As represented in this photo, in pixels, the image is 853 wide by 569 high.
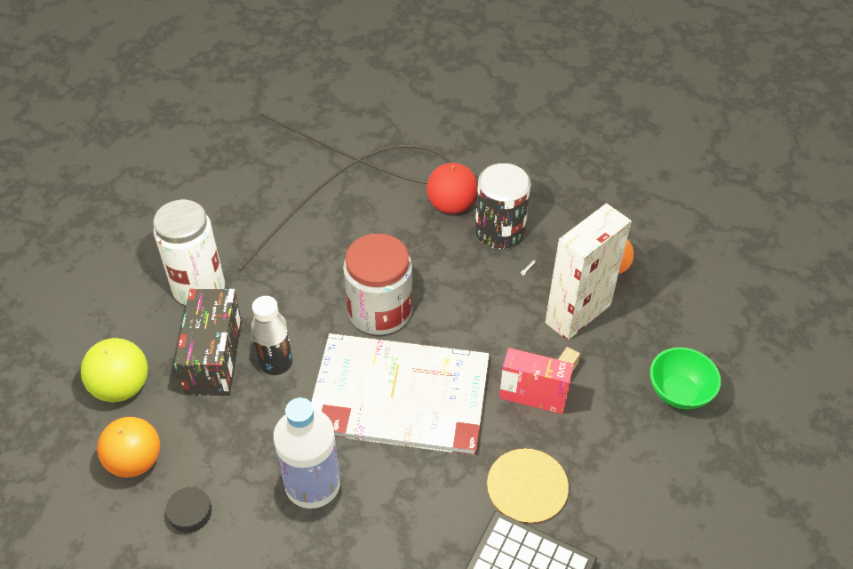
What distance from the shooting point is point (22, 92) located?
1.649m

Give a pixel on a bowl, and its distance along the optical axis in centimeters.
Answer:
(684,378), 128.9 centimeters

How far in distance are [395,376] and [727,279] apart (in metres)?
0.503

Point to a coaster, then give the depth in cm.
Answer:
(528,485), 119.0 cm

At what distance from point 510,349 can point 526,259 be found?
0.229m

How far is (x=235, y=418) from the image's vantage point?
125.2cm

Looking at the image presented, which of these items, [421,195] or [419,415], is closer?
[419,415]

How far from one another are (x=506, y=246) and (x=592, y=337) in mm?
190

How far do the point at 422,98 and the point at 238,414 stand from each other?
661 mm

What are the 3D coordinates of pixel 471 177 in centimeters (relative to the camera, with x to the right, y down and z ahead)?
(6.6, -15.8, 144.1)

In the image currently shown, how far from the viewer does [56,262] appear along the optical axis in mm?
1413

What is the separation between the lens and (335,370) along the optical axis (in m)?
1.283

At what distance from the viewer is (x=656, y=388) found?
4.073 feet

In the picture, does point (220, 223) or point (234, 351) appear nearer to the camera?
point (234, 351)

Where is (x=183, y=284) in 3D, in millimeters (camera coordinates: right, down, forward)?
(-329, 1, 1321)

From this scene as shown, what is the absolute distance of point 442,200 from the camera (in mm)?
1435

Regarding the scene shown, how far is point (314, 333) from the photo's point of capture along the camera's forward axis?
1.336 meters

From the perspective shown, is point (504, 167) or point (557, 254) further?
point (504, 167)

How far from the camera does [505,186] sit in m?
1.361
